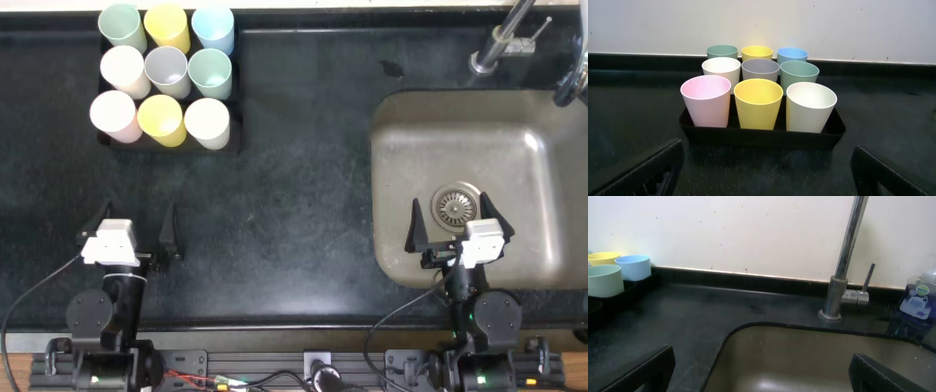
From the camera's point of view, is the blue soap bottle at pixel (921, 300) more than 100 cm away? no
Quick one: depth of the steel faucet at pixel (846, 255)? 37.7 cm
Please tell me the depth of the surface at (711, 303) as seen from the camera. 47.2 cm
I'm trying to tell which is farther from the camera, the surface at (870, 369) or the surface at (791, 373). the surface at (791, 373)
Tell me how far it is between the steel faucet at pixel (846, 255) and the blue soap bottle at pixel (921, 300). 23.2 cm
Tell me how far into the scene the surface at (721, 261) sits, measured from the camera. 52.1 cm
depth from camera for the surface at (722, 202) 45.2 cm
